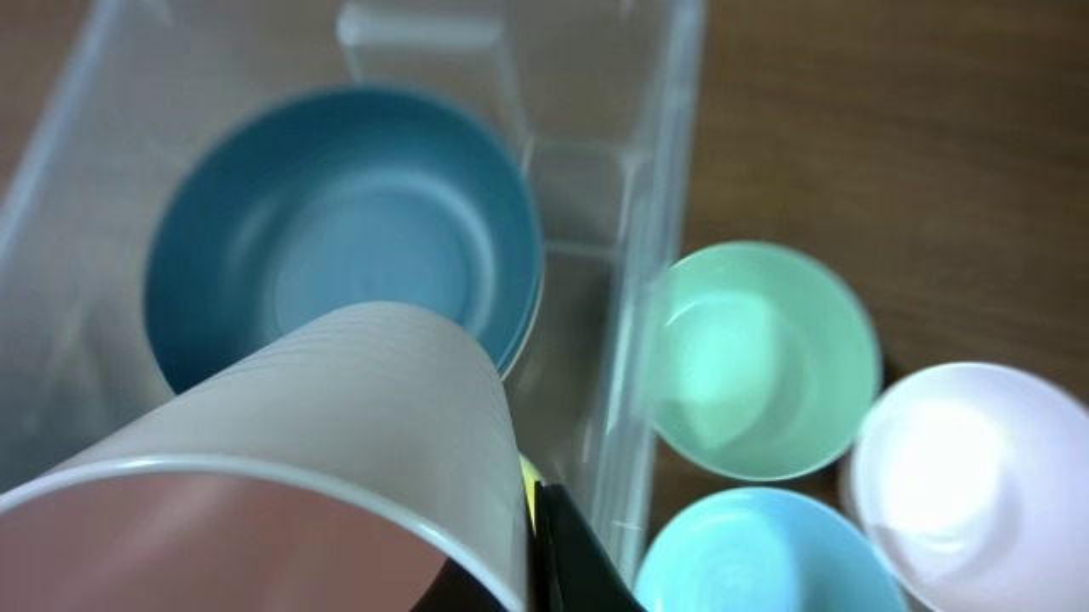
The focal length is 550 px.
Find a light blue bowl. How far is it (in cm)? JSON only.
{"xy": [358, 203], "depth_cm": 32.5}
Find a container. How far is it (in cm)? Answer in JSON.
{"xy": [572, 70], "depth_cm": 30.0}
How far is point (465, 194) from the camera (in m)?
0.309
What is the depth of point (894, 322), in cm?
31.8
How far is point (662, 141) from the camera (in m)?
0.217
